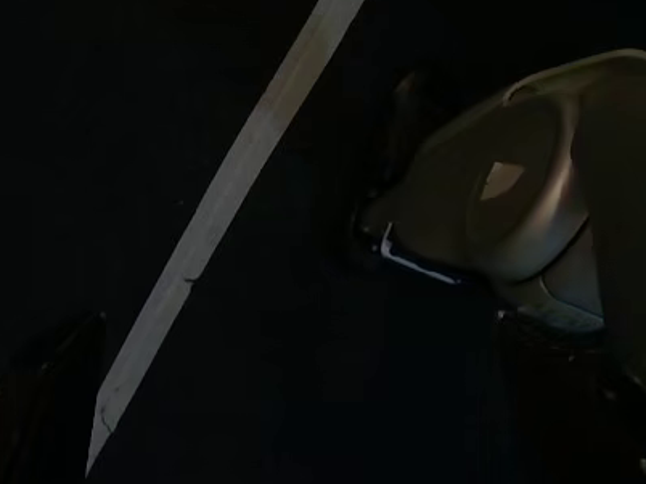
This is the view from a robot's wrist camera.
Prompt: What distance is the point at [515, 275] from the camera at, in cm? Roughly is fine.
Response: Roughly 26 centimeters from the viewpoint.

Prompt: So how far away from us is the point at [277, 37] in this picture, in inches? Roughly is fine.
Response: Its depth is about 23 inches.

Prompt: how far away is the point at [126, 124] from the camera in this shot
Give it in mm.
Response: Looks like 596 millimeters.

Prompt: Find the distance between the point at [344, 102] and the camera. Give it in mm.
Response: 619 millimeters.

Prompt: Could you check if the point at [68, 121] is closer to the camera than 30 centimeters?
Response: no

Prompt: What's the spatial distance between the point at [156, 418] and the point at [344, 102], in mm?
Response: Estimated: 389 millimeters.

